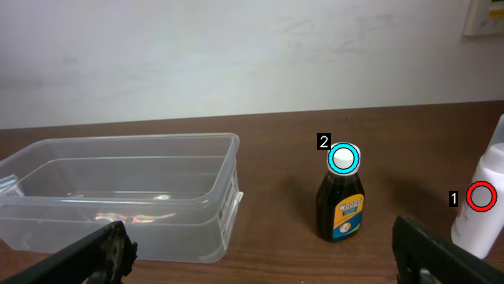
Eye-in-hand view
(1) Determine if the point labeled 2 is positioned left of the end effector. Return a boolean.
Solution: False
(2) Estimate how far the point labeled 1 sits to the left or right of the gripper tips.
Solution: Right: 20.3 cm
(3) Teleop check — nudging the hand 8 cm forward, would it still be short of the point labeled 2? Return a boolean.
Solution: True
